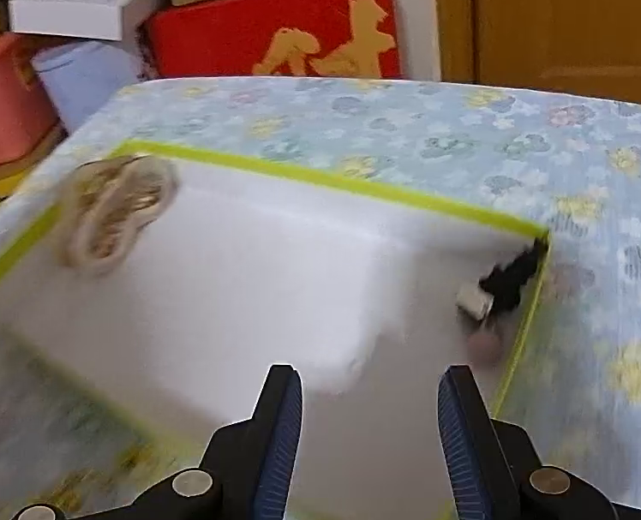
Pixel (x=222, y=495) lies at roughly 7.5 centimeters from the camera.
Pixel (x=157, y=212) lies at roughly 32.3 centimeters from the camera.
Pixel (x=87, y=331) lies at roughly 26.5 centimeters from the camera.
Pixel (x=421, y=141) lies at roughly 33.1 centimeters from the camera.
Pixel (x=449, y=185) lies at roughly 29.6 centimeters from the camera.
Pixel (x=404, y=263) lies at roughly 25.8 centimeters from the camera.
